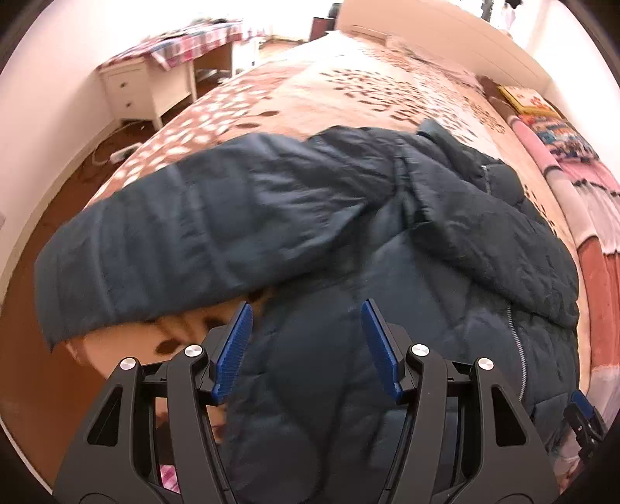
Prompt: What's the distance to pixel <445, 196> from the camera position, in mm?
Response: 208 mm

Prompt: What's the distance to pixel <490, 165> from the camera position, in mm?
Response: 322 mm

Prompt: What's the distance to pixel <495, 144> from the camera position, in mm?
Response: 473 mm

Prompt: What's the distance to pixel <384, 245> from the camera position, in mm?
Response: 189 mm

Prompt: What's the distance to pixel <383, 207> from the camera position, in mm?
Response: 213 mm

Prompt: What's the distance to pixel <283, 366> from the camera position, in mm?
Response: 133 mm

